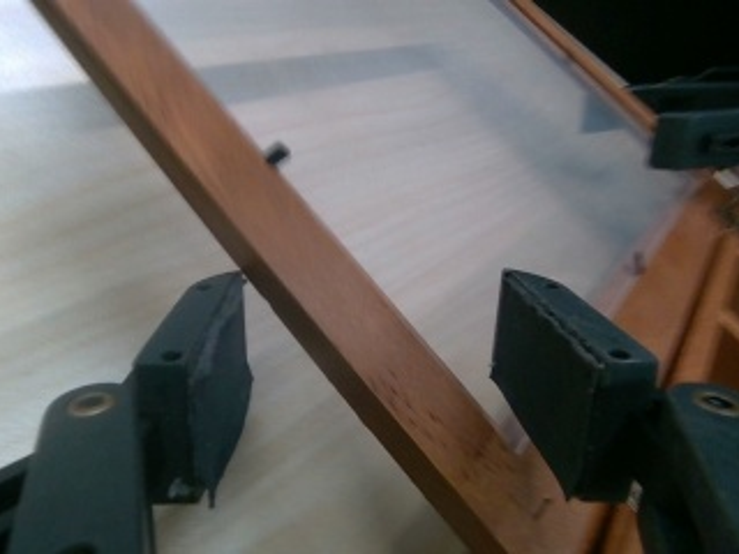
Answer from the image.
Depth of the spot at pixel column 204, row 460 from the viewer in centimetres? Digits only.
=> 7.0
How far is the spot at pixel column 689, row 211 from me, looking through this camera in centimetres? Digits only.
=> 22.7
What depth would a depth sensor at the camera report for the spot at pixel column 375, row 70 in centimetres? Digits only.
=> 27.4
